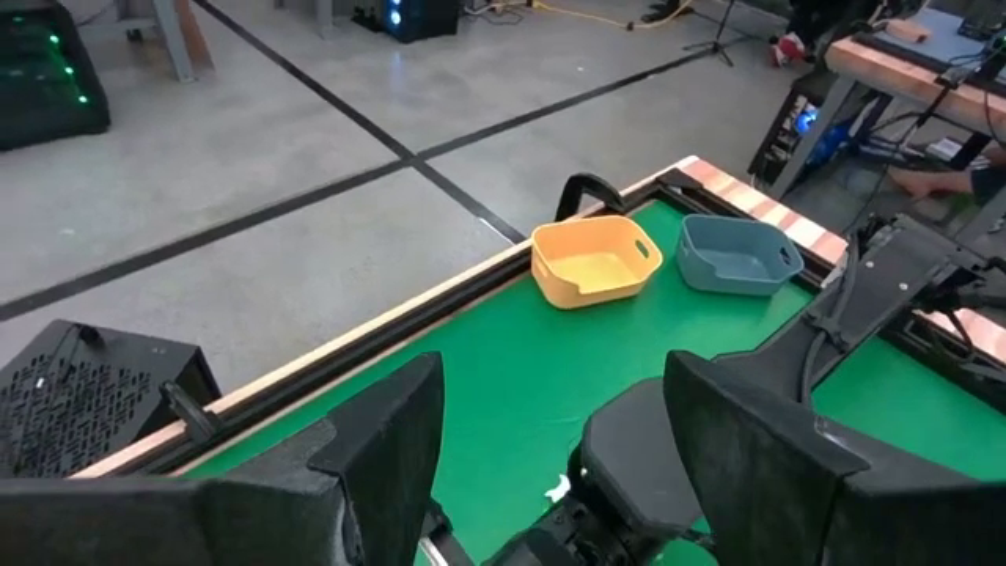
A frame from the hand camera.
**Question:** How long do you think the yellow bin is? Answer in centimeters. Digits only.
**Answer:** 17

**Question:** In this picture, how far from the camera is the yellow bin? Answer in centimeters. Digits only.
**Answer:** 71

